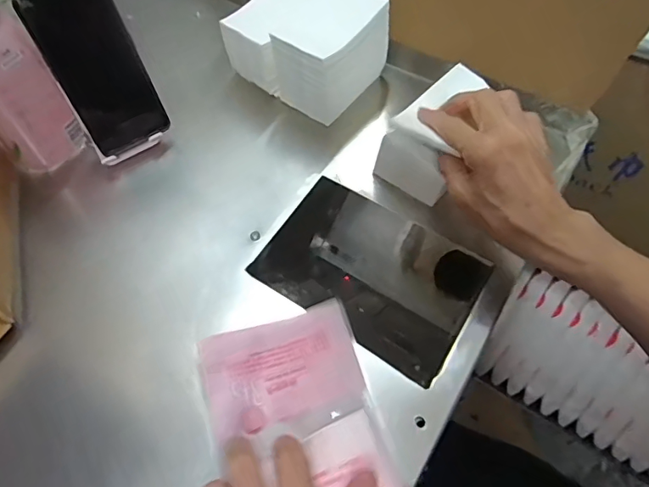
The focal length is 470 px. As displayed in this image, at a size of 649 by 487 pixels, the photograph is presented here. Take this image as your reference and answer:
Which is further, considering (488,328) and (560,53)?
(560,53)

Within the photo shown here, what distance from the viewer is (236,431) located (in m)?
0.350

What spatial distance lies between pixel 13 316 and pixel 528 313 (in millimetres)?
456

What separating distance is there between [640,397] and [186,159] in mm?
463

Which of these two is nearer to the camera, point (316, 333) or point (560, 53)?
point (316, 333)

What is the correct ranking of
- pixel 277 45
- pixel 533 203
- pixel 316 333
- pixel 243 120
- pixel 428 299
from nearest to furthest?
1. pixel 533 203
2. pixel 316 333
3. pixel 277 45
4. pixel 243 120
5. pixel 428 299

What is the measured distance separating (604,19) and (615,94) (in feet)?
0.591

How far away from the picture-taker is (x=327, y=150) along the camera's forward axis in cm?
48.5

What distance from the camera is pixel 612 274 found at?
13.04 inches

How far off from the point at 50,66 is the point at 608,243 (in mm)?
466

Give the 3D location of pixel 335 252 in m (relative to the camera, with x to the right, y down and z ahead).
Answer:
(0.010, 0.009, 0.602)

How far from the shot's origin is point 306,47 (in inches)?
16.36

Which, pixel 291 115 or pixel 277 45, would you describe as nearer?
pixel 277 45

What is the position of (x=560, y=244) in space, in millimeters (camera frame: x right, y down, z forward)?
(156, -1, 338)

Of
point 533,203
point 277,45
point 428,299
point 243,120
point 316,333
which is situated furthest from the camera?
point 428,299

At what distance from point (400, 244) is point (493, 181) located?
231mm

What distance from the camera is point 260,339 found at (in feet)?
1.238

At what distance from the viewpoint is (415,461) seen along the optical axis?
346 mm

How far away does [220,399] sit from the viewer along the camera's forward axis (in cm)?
35.6

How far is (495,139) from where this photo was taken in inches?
13.62

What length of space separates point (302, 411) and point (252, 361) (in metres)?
0.053

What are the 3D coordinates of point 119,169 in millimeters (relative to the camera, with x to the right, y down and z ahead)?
(-223, -81, 481)

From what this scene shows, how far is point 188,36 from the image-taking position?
0.564 meters
